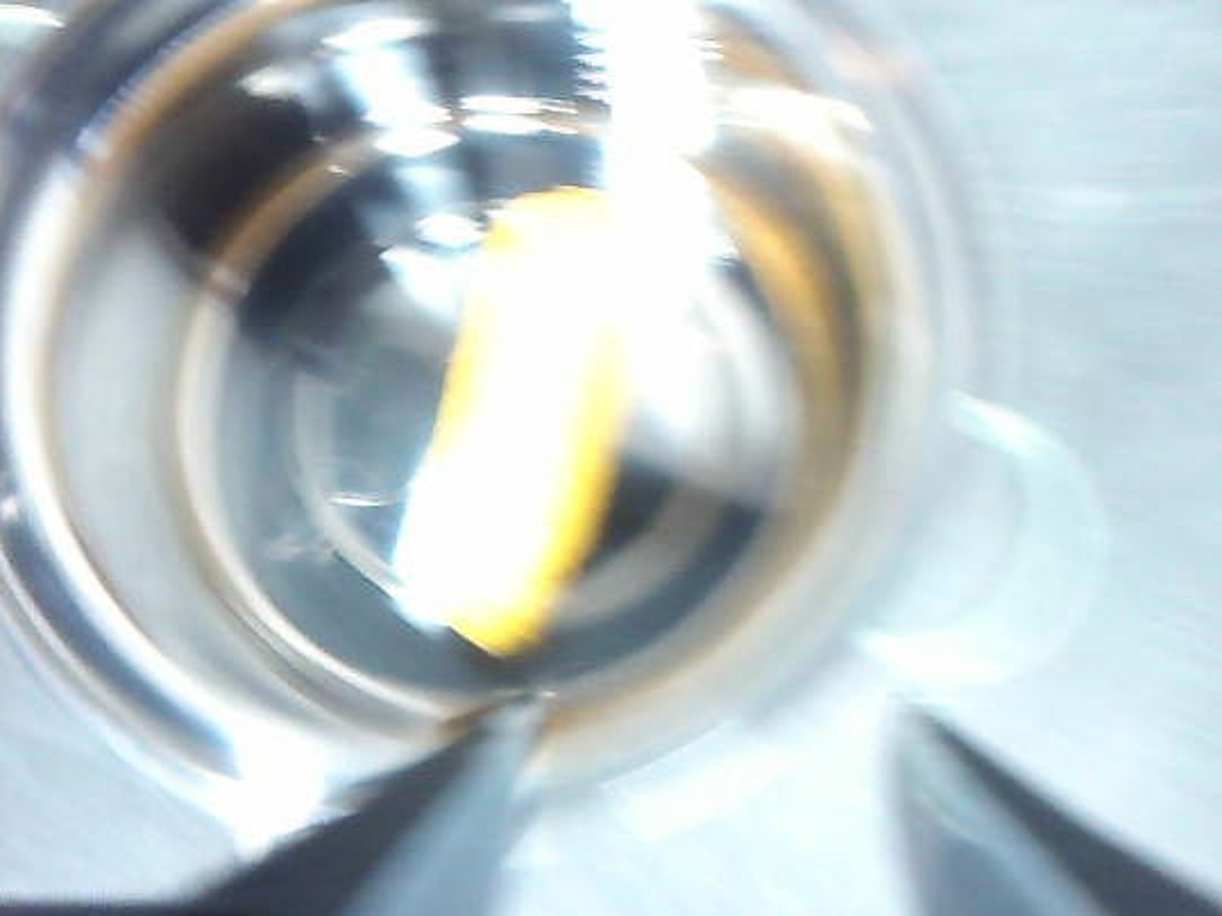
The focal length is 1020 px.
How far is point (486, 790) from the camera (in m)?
0.091
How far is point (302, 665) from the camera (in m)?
0.293
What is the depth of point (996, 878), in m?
0.075
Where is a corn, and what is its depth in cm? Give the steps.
Location: (513, 470)
Edges: (465, 638), (601, 191)
Apparent size = √((601 - 465)² + (638 - 191)²) = 467 px
Physical size ≈ 14.1 cm
Depth = focal length × physical size / apparent size = 1020 × 14.1 / 467 = 30.8 cm
